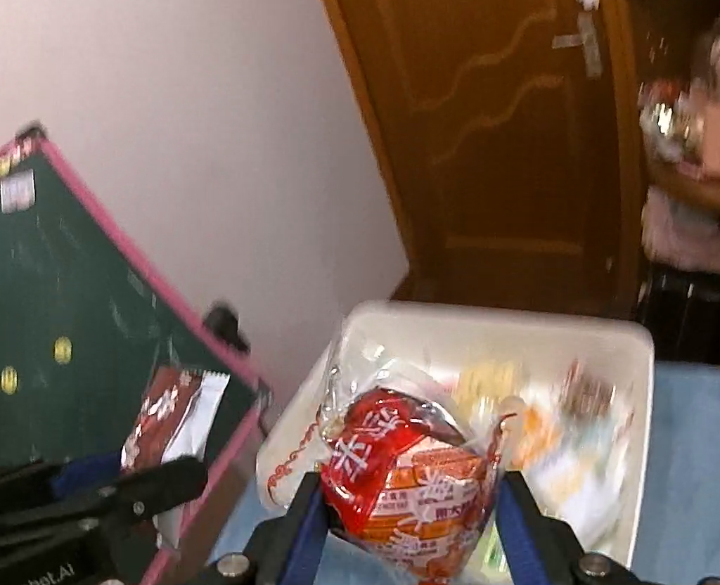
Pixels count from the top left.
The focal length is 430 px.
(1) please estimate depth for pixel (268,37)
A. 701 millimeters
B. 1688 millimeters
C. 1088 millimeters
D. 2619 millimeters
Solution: C.
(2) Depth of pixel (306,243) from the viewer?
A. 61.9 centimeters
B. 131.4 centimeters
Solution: B.
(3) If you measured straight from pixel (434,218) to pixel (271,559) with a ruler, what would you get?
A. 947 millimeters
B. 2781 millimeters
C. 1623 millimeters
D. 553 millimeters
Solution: C.
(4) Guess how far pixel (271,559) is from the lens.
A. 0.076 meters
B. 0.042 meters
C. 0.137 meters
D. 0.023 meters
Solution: A.
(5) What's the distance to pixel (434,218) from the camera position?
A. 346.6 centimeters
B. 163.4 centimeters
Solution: B.
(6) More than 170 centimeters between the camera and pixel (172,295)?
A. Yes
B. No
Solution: B.
